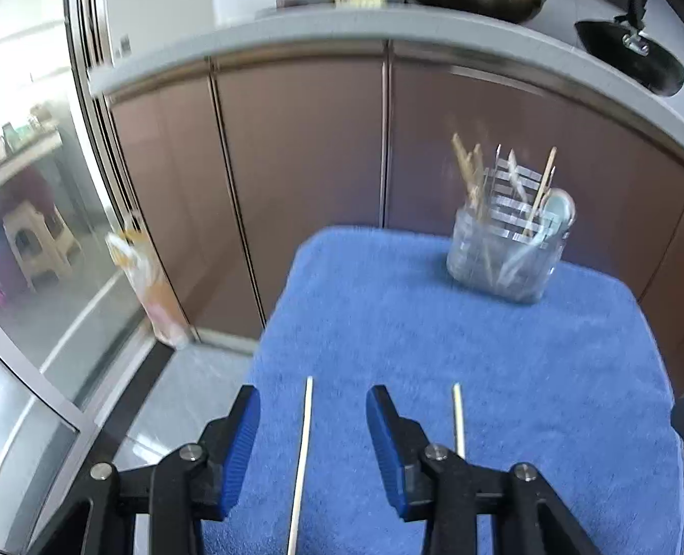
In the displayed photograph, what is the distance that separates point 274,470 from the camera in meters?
0.213

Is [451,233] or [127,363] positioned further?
[127,363]

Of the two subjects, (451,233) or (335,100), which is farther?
(451,233)

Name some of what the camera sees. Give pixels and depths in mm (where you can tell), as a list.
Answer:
- clear holder (504,261)
- blue towel (496,355): 302 mm
- pale spoon (553,211): 298 mm

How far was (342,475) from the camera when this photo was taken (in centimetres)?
21.2

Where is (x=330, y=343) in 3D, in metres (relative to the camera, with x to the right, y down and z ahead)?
(-0.012, 0.068, 0.318)

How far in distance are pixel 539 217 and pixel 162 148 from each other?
1.942 feet

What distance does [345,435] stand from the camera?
0.240 m

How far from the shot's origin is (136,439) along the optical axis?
62.0 centimetres

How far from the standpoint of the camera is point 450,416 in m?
0.251

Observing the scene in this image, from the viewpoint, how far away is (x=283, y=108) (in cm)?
39.5

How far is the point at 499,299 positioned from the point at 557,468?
221 millimetres

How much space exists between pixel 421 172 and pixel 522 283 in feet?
0.666

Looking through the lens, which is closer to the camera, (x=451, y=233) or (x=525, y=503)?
(x=525, y=503)

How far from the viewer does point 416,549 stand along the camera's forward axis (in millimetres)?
161

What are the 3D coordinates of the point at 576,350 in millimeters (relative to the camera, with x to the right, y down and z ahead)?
(293, 79, 299)

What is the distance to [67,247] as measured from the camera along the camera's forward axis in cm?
59.5

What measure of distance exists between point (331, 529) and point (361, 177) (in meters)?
0.430
